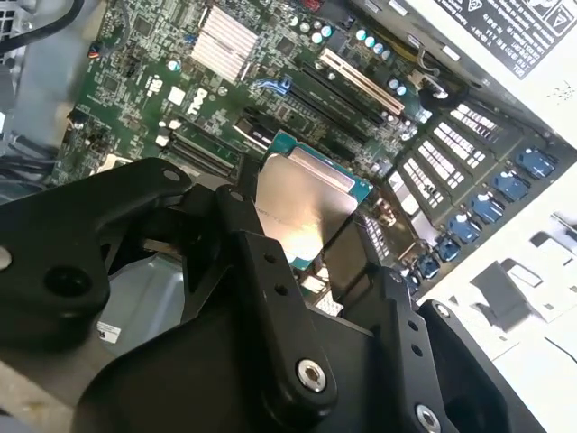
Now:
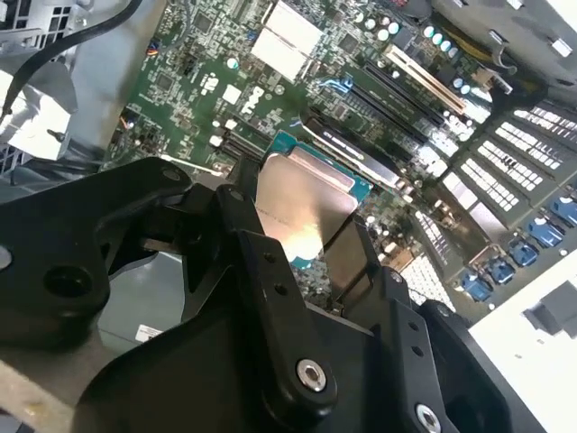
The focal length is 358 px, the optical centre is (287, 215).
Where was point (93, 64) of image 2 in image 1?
[42, 66]
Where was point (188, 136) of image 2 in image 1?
[138, 136]
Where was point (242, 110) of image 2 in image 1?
[188, 111]
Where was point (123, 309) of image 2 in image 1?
hidden
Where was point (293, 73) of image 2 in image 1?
[233, 75]
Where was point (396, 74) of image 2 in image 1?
[332, 76]
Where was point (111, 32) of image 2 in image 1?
[55, 35]
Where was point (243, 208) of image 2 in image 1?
on the gripper
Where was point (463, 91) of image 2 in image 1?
[400, 92]
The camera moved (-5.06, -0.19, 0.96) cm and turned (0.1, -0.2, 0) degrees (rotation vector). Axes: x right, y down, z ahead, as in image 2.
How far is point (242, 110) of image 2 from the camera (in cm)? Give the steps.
Same point in image 1: (188, 111)
Lens distortion: small
Corrected for the turn = (188, 111) rotated by (-0.1, 0.2, 0) degrees = (189, 112)
Parallax in x = 189 - 242 = -53 px
Pixels from centre = 189 - 287 = -98 px
Depth = (focal length * move right - pixels from centre * move ahead) / parallax = (358 * (-5.06) - (-98) * 0.96) / (-53) = (-1811.48 - (-94.08)) / (-53) = -1717.4 / (-53) = 32.4 cm
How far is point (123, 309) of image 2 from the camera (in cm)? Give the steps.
Same point in image 1: hidden, so can't triangulate
Estimated depth: about 31.6 cm
